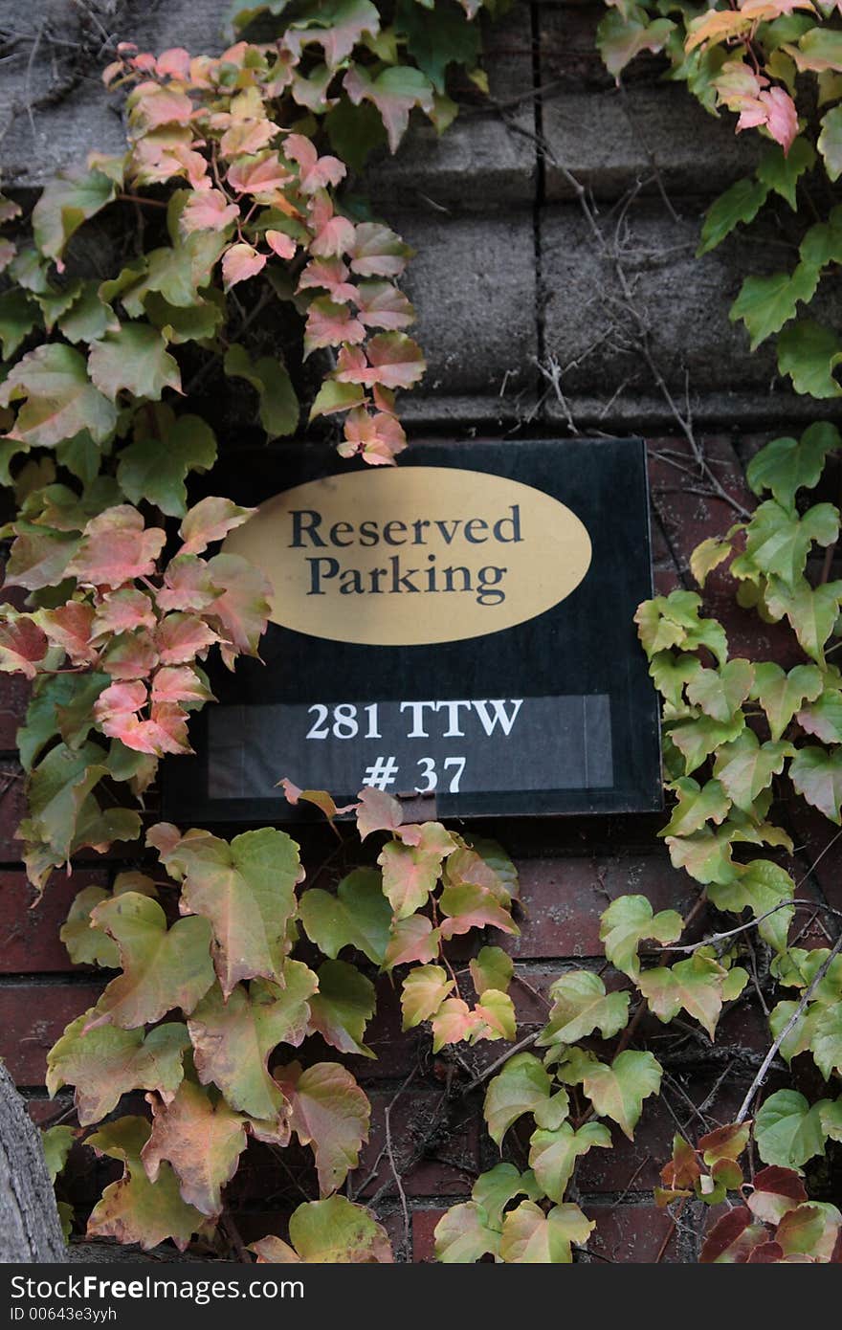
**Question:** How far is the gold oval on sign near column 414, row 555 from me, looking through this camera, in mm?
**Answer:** 1212

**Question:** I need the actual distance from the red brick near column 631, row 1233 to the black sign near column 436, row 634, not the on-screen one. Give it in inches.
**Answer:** 15.2

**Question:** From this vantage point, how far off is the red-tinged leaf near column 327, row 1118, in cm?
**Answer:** 111.8

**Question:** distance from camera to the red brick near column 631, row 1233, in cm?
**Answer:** 114.8

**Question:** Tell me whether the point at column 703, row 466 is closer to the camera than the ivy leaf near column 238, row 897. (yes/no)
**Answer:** no

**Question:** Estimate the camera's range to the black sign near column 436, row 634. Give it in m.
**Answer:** 1.201

